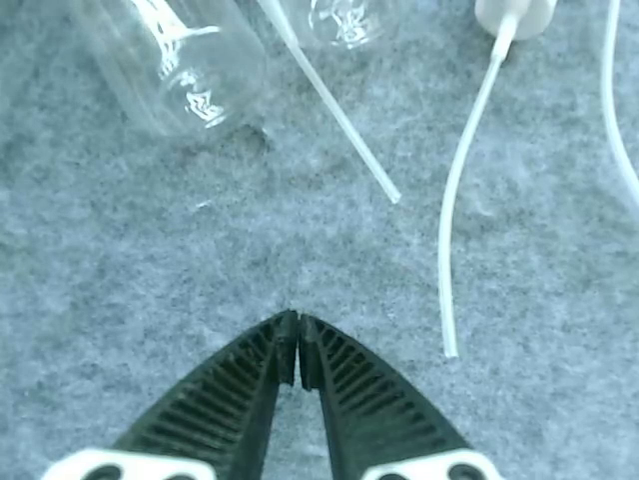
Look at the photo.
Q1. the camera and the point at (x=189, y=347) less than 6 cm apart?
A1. Nope

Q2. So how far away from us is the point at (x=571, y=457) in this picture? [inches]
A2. 5.1 in

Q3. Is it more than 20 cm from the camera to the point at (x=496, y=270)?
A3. Nope

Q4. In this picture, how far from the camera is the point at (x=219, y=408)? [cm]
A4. 8.8 cm

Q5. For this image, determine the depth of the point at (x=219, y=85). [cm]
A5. 14.5 cm

